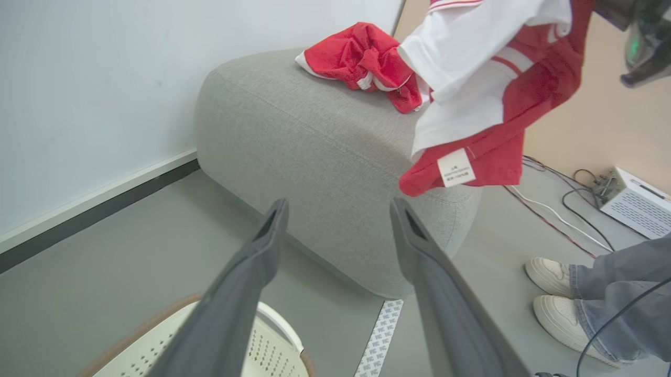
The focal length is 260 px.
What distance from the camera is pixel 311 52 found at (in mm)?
462

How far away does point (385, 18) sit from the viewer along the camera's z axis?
117.5 cm

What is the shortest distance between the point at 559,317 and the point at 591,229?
63.7 centimetres

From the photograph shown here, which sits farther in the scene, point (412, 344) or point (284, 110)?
point (412, 344)

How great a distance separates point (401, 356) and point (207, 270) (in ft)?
1.403

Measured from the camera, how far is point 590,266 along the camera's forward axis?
2.664 feet

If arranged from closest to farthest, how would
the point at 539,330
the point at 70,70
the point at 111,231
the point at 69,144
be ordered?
the point at 70,70 → the point at 69,144 → the point at 111,231 → the point at 539,330

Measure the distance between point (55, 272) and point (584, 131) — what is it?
73.93 inches

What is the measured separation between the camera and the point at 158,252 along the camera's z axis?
511 millimetres

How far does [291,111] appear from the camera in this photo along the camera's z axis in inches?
16.65

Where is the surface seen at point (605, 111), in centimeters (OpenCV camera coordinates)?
(121.3, -39.2, 107.4)

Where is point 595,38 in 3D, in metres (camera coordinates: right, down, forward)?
(1.095, -0.676, 0.991)

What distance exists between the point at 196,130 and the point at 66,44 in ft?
0.729

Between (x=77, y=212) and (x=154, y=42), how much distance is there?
0.358 m

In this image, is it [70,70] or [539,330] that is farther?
[539,330]

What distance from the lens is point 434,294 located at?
0.073 meters

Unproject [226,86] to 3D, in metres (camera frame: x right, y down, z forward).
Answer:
(-0.197, -0.204, 0.453)

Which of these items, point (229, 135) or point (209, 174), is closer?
point (229, 135)

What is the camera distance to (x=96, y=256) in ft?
1.538

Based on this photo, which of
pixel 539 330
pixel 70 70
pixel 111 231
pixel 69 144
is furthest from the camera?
pixel 539 330

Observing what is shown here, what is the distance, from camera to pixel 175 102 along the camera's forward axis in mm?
547

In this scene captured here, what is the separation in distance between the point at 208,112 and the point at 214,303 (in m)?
0.497

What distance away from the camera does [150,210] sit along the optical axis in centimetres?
57.3
